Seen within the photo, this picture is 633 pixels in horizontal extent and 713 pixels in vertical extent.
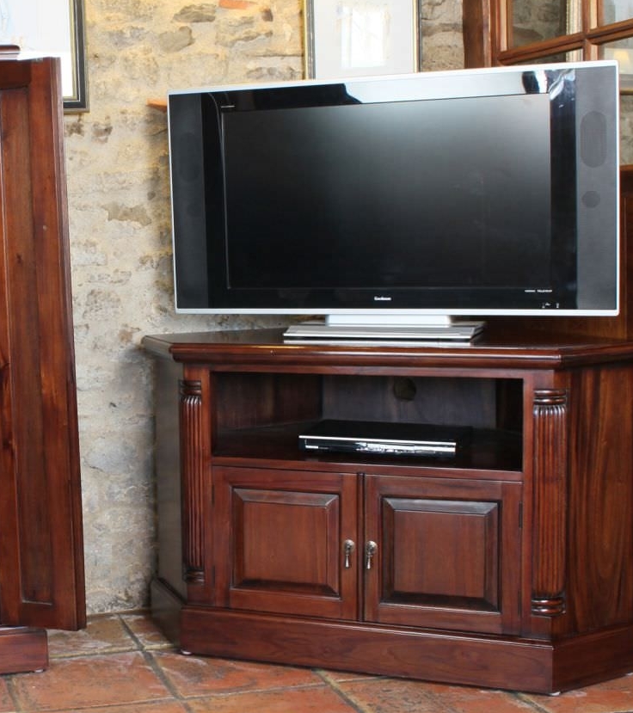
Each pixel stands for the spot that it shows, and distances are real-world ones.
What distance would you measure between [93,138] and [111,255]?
1.14ft

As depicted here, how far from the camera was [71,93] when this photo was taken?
3213mm

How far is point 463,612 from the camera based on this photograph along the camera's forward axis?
277 centimetres

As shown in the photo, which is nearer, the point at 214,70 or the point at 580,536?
the point at 580,536

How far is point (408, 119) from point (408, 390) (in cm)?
81

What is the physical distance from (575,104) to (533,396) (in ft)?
2.41

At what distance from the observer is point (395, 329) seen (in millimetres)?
2947

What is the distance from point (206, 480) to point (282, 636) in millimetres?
453

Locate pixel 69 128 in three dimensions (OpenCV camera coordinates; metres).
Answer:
(-0.73, -0.67, 3.26)

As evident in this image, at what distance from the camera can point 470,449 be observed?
9.67ft

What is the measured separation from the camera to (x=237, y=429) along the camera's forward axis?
3229 millimetres

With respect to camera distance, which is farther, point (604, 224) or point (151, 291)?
point (151, 291)

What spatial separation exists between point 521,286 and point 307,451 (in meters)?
0.71

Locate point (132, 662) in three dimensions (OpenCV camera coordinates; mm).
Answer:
(-491, 814, 2967)

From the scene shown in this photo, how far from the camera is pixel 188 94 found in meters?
3.08

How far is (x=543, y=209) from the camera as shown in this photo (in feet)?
9.13

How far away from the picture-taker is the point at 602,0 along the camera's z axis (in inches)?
116

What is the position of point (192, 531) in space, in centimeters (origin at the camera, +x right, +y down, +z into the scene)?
(-33, 47, 297)

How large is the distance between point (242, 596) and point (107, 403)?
764mm

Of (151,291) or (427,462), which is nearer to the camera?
(427,462)

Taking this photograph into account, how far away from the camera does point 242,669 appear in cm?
290
